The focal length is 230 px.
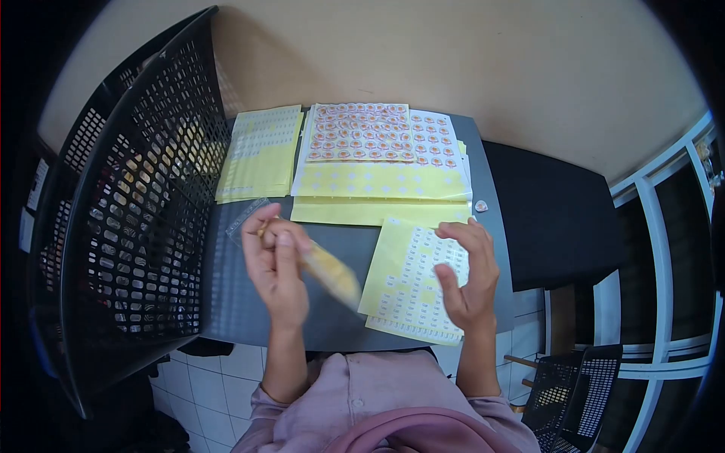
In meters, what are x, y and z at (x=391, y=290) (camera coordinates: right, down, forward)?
(0.026, 0.085, 0.369)

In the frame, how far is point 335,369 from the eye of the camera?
263 millimetres

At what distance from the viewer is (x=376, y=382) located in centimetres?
24.7

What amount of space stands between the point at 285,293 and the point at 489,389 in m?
0.309

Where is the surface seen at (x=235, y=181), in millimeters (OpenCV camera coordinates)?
(-278, -113, 395)

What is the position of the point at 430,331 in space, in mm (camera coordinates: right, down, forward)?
(91, 154, 356)

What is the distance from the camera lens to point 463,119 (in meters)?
0.496

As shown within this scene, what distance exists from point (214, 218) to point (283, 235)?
0.308 metres

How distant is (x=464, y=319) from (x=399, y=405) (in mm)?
116

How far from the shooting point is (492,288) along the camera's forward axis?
7.89 inches

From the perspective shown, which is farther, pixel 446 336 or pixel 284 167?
pixel 284 167

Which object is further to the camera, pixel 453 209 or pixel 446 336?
pixel 453 209

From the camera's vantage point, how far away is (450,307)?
20.6 centimetres

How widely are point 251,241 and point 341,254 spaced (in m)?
0.204

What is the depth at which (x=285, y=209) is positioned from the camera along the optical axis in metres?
0.390

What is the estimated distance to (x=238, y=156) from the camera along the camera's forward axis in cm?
41.4

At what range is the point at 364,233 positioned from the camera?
37.9 cm

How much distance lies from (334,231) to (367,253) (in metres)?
0.065

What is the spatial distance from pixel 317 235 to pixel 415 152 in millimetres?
251

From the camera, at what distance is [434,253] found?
0.391m
